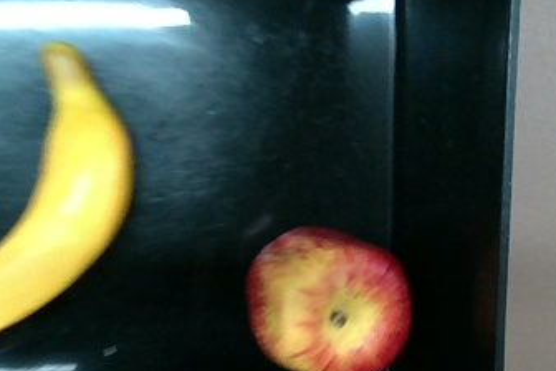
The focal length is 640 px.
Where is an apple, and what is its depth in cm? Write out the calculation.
Location: (326, 292)
Edges: (249, 304), (409, 304)
Span in the image = 409 − 249 = 160 px
Physical span ≈ 7.3 cm
Distance from the camera = focal length × physical span / span in the image = 640 × 7.3 / 160 = 29.2 cm
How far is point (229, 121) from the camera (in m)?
0.32
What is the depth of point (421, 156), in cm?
30.8
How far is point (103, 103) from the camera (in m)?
0.29
